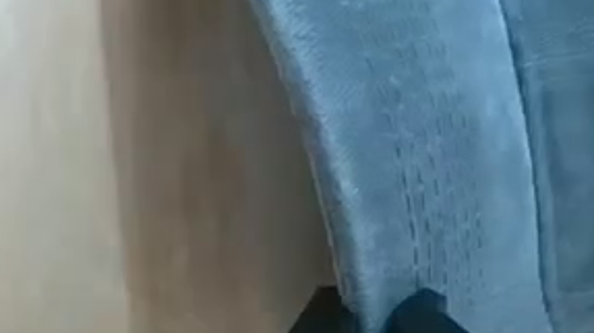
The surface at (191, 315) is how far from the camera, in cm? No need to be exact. Approx. 12 centimeters.
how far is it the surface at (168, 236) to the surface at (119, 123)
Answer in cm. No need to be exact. Approx. 2 centimeters.
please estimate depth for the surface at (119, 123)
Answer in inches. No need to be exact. Approx. 5 inches.
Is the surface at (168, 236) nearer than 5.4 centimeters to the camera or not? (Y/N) N.
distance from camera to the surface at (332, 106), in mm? Approx. 96 millimeters.
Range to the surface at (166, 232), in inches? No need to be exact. Approx. 5 inches.
